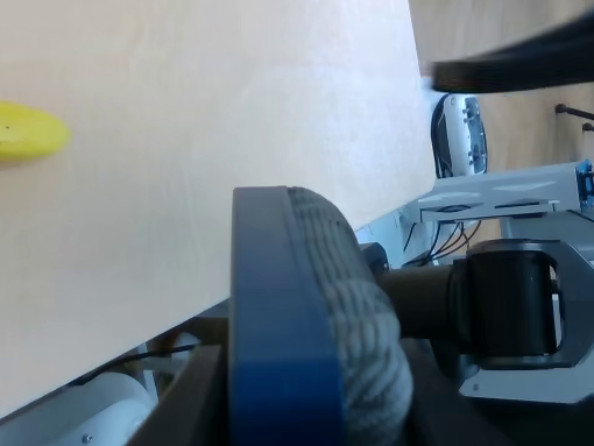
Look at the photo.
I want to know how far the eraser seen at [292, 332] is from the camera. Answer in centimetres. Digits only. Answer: 9
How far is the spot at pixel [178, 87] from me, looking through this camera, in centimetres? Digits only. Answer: 51
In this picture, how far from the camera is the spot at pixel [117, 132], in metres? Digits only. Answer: 0.46
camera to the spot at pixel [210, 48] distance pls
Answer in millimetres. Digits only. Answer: 544
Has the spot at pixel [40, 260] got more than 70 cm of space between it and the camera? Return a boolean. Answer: False
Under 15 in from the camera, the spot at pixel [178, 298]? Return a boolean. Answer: False
